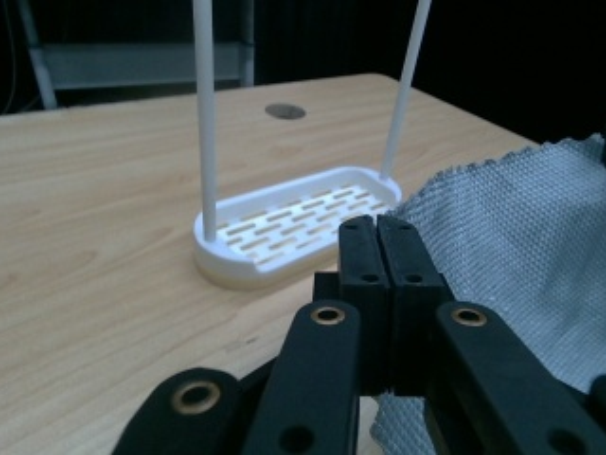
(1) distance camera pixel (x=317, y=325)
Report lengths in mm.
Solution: 69
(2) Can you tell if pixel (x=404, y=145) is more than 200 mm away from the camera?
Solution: Yep.
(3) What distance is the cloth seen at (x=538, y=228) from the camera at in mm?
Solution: 198
